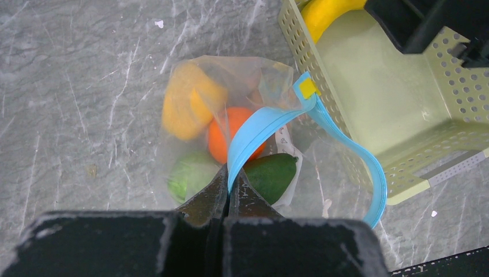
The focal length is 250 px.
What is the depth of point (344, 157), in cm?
36.1
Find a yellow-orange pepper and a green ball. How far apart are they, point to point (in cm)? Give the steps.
Yellow-orange pepper: at (184, 107), depth ~ 28.9 cm
Green ball: at (187, 179), depth ~ 29.1 cm
Gap across the image ~ 8.5 cm
Depth gap = 29.1 - 28.9 = 0.2 cm
Total distance = sqrt(gap across the image**2 + depth gap**2) = sqrt(8.5**2 + 0.2**2) = 8.5 cm
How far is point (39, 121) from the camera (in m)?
0.336
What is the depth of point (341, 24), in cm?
36.7
